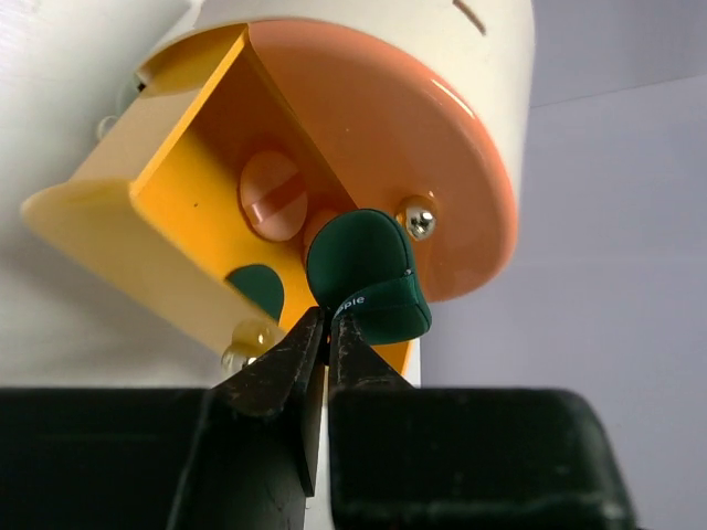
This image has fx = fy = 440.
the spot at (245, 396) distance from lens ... 7.4 centimeters
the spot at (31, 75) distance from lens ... 26.0 centimeters
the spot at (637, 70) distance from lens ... 56.8 centimeters
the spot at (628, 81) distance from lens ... 59.2 centimeters
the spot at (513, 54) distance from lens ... 23.1 centimeters
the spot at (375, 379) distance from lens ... 8.5 centimeters
